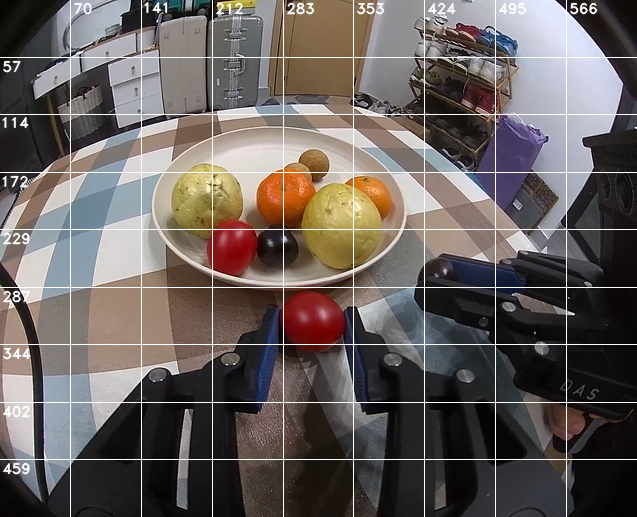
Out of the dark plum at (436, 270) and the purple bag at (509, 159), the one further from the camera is the purple bag.
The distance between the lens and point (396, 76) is 167 cm.
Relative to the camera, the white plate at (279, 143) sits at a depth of 24 cm.
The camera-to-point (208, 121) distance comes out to 31 cm.
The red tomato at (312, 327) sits 10 cm from the camera.
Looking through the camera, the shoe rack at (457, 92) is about 107 cm away.
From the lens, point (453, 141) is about 126 cm away.
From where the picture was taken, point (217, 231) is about 12 cm away.
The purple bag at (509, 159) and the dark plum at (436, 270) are 133 cm apart.
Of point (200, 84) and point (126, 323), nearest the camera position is point (126, 323).
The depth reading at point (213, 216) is 13 cm.
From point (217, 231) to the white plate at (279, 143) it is 16 cm.
